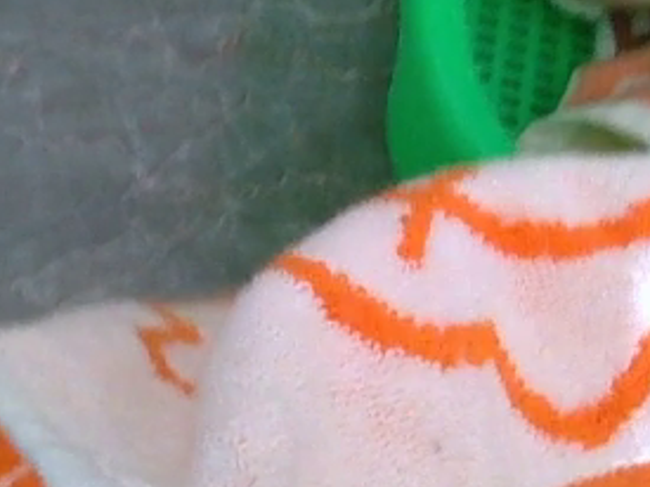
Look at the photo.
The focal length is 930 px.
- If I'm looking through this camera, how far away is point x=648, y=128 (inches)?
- Its depth is about 11.2 in.
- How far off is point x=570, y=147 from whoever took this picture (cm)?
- Close to 29.8 cm.
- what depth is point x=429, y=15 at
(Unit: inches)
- Roughly 8.2 in from the viewpoint.
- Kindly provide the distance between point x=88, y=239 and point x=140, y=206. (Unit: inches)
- It comes to 0.7 in.
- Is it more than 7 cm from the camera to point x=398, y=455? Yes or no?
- Yes
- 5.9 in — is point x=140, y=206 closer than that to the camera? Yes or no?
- No
